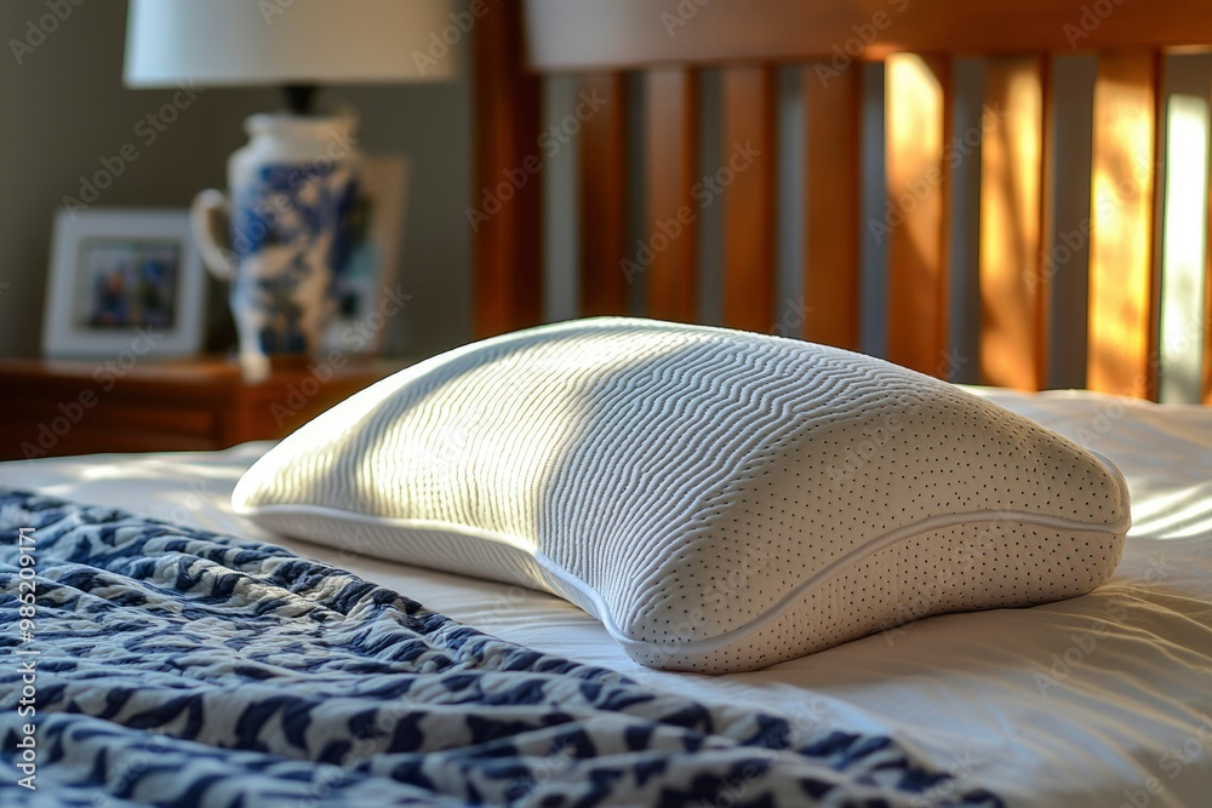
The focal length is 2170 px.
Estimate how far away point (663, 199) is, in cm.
219.0
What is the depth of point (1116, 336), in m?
1.956
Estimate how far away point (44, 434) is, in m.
2.553
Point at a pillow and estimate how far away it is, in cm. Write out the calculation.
Position in the image: (699, 487)
Endpoints: (263, 457), (1124, 523)
Size in pixels = √((1124 - 263)² + (523 - 457)²) = 864 px
Actual size ≈ 54.9 cm
Depth = focal length · actual size / size in pixels = 2170 · 54.9 / 864 = 137.9 cm
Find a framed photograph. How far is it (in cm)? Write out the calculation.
Position in the image: (370, 257)
Endpoints: (350, 351), (392, 155)
Size in pixels = √((392 - 350)² + (351 - 155)²) = 200 px
Actual size ≈ 24.2 cm
Depth = focal length · actual size / size in pixels = 2170 · 24.2 / 200 = 262.6 cm
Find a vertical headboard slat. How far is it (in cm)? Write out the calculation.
Position in the image: (1125, 225)
Endpoints: (1122, 393), (1127, 53)
Size in pixels = √((1127 - 1122)² + (393 - 53)²) = 340 px
Actual size ≈ 30.3 cm
Depth = focal length · actual size / size in pixels = 2170 · 30.3 / 340 = 193.4 cm
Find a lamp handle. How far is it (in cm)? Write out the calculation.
Position in the image: (213, 233)
Endpoints: (204, 190), (223, 280)
Size in pixels = √((223 - 204)² + (280 - 190)²) = 92 px
Actual size ≈ 10.6 cm
Depth = focal length · actual size / size in pixels = 2170 · 10.6 / 92 = 250.0 cm
